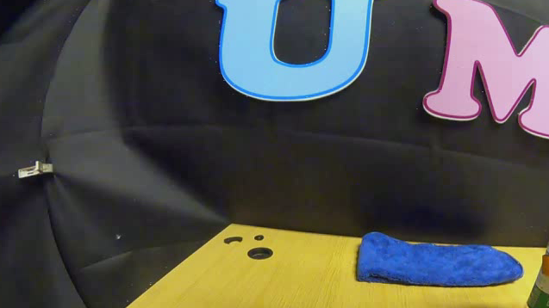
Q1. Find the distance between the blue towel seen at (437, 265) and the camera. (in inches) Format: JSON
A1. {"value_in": 16.4}

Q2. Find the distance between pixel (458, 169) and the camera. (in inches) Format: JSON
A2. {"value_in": 18.1}

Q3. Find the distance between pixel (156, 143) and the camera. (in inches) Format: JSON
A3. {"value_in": 24.8}

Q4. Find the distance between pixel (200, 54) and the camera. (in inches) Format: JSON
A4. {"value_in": 21.2}

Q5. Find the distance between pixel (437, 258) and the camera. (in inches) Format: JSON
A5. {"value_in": 17.3}

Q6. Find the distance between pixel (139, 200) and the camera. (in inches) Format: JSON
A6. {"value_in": 25.2}

